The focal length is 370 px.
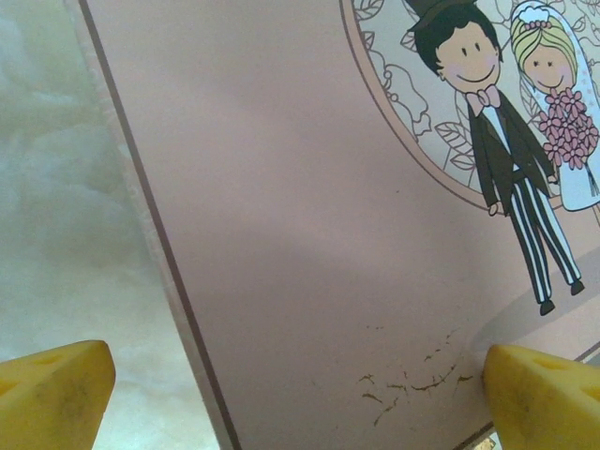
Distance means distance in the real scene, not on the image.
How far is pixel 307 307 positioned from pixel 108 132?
0.386 feet

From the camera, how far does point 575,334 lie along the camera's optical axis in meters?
0.11

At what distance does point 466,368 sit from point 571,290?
0.145 feet

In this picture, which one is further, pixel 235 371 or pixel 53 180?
pixel 53 180

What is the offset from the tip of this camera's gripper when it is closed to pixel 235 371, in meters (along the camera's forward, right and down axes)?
(-0.015, -0.013, -0.003)

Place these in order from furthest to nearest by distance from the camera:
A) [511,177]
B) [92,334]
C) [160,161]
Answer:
[92,334] > [511,177] > [160,161]

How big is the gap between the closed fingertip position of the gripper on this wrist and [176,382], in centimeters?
7.7

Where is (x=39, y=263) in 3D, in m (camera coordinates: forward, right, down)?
(0.137, -0.095, 0.013)

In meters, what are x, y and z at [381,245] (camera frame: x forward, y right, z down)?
(0.092, 0.022, 0.004)

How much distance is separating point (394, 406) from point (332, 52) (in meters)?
0.09

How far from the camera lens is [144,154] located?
0.08 metres

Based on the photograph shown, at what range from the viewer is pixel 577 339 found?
0.351ft

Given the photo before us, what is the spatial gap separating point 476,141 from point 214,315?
3.33 inches

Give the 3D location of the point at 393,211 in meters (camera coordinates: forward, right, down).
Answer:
(0.093, 0.025, -0.004)

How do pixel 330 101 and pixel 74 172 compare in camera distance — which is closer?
pixel 330 101

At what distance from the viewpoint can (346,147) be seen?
9.0cm

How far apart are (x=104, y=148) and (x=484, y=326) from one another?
15.1 cm

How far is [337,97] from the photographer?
0.09 meters

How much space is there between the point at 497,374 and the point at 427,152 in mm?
58

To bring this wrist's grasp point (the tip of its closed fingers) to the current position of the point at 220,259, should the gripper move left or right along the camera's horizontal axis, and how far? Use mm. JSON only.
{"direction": "left", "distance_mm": 17}

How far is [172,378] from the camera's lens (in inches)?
5.79

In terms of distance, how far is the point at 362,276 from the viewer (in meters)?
0.09

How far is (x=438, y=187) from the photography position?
9.8 cm

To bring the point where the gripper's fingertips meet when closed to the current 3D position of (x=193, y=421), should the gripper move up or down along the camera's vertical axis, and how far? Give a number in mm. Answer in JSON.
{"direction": "down", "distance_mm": 44}

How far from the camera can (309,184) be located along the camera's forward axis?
87 mm

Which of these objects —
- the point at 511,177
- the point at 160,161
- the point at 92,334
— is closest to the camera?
the point at 160,161

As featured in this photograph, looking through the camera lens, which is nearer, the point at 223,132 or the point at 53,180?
the point at 223,132
